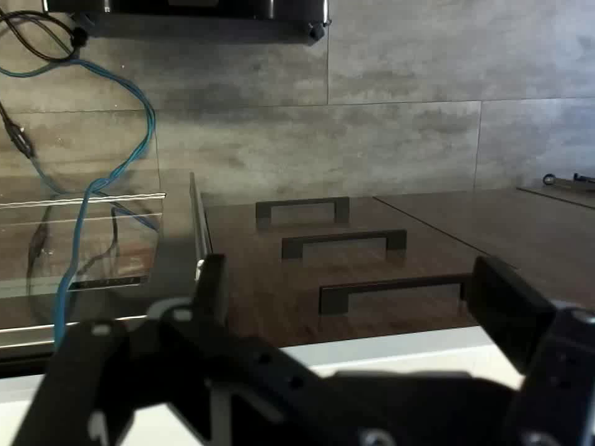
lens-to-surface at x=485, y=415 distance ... 8.7 centimeters
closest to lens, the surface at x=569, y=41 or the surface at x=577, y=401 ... The surface at x=577, y=401
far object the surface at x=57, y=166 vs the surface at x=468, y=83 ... The surface at x=468, y=83
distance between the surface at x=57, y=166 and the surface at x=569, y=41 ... 147.2 centimeters
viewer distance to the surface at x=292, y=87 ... 122.4 centimeters
